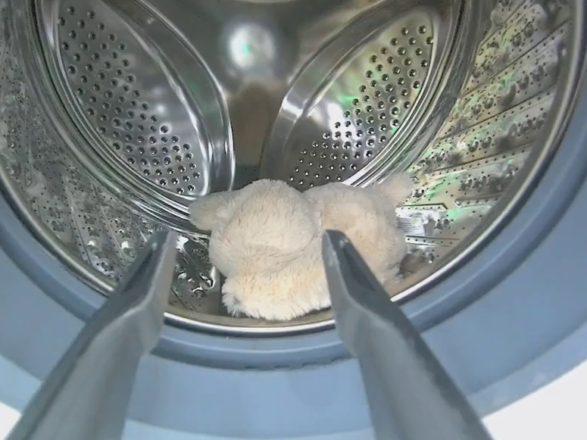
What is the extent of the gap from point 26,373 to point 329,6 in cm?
45.9

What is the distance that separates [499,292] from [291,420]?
0.451 ft

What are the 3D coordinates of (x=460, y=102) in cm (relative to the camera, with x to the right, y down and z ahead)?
(18.9, -13.4, 44.3)

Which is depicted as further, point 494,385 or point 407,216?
point 407,216

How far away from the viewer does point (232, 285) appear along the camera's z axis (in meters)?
0.31

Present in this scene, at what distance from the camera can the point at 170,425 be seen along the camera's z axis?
0.620ft

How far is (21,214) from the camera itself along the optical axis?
0.19m

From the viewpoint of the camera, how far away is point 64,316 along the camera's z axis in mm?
193

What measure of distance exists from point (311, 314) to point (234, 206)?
135 millimetres

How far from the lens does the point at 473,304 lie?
0.756 ft

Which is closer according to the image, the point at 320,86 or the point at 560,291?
the point at 560,291

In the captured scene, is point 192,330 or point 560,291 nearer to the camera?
point 560,291

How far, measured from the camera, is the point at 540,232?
0.21m

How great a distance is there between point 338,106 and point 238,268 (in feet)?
0.91

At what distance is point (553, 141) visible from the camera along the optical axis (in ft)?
0.68

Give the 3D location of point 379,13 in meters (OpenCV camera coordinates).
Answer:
(0.102, -0.248, 0.454)

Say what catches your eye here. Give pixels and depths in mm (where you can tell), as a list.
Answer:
- fluffy beige plush toy (296, 252): 343 mm
- shiny steel perforated drum (116, 108)

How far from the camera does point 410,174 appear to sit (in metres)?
0.46
